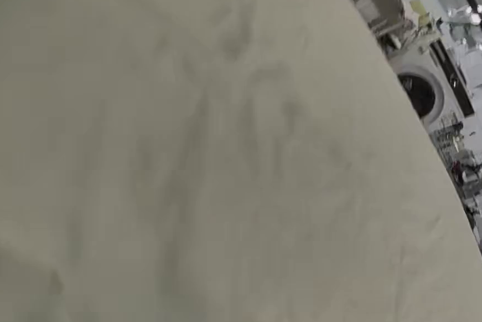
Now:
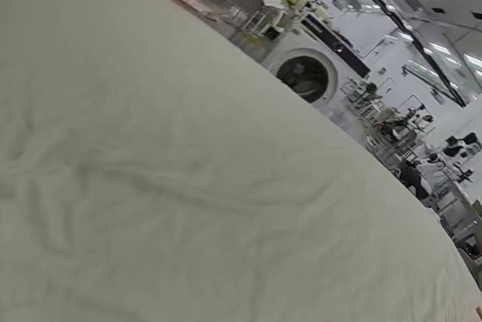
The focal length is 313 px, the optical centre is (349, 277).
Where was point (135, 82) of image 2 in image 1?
[323, 42]
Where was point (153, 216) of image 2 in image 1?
[342, 190]
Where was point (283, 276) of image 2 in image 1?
[413, 293]
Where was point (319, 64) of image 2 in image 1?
[429, 89]
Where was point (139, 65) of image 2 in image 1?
[324, 26]
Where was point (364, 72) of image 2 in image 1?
[468, 113]
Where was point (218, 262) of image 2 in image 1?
[381, 261]
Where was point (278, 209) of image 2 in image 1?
[413, 225]
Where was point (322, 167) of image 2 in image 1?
[434, 195]
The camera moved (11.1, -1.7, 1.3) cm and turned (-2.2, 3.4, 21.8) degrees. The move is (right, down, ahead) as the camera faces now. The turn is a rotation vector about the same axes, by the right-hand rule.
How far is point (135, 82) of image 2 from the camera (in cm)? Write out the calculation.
Same point in image 1: (323, 42)
Lens distortion: too large to triangulate
Depth by eye ~ 27.8 cm
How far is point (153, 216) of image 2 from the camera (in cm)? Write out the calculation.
Same point in image 1: (342, 190)
Lens distortion: too large to triangulate
Depth by eye ~ 21.4 cm
